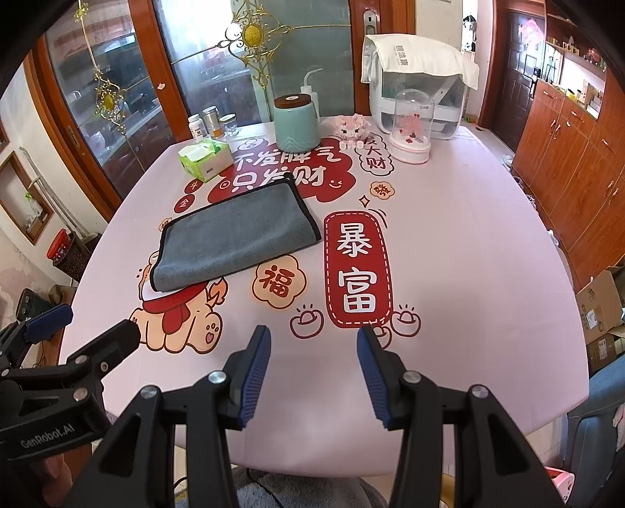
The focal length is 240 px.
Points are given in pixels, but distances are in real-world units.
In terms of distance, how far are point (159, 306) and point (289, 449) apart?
0.305m

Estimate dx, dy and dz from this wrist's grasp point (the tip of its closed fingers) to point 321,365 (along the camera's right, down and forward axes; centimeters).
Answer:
(0.9, 8.4, 15.2)

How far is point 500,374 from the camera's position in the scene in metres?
0.235

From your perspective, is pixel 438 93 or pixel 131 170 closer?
pixel 438 93

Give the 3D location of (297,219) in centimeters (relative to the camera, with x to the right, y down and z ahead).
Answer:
(-2.5, -8.0, 37.8)

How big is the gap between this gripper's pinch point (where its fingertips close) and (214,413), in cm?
7.6

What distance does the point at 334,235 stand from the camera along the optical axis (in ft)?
1.283

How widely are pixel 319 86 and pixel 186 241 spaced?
65.3 centimetres

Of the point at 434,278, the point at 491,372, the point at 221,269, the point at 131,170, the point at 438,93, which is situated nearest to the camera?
the point at 491,372

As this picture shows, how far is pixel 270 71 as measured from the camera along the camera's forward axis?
23.01 inches

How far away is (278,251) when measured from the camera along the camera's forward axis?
365 mm

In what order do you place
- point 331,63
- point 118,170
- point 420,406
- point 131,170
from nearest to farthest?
point 420,406, point 331,63, point 118,170, point 131,170

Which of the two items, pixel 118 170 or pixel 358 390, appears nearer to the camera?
pixel 358 390

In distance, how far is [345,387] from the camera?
26.3 cm

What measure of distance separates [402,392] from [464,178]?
56.4 centimetres

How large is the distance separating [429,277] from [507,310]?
0.495 feet

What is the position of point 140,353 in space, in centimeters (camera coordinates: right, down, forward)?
(-28.6, 14.1, 30.1)

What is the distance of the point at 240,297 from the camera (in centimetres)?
34.4

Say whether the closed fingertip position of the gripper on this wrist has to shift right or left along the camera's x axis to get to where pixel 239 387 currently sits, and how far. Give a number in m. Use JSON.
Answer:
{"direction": "left", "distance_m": 0.028}

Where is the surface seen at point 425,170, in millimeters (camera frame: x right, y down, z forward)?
(258, -225, 474)

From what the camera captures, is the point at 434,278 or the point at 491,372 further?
the point at 434,278

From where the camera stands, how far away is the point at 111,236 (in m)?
0.479

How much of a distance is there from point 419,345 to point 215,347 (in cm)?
27.8

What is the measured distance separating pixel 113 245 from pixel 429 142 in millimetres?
831

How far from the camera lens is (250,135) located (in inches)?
25.63

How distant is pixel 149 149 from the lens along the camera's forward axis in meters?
1.378

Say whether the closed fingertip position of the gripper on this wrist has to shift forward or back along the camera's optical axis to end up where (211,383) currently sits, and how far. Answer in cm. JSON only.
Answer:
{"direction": "back", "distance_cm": 5.4}
